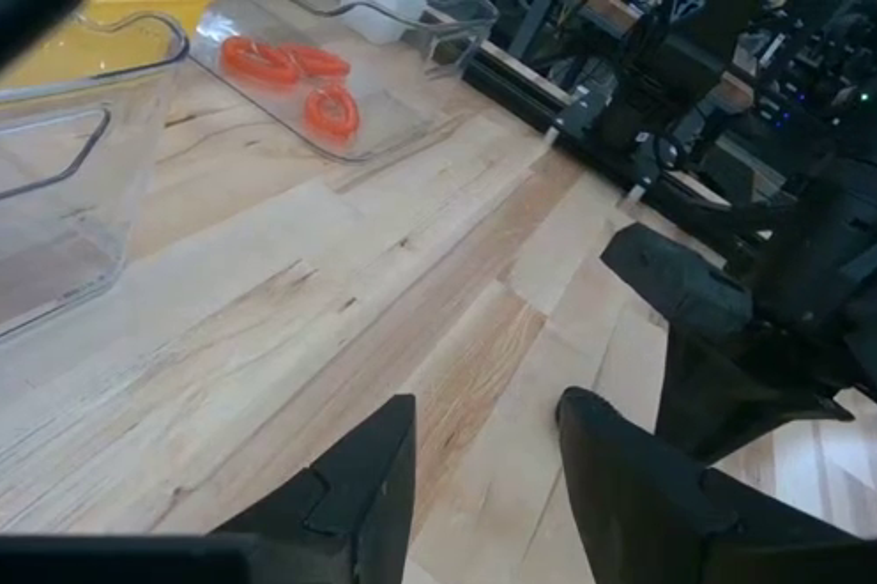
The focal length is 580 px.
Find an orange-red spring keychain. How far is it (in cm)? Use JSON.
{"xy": [333, 108], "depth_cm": 44.4}
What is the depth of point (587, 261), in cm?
46.9
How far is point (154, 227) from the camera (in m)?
0.29
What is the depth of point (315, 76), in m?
0.47
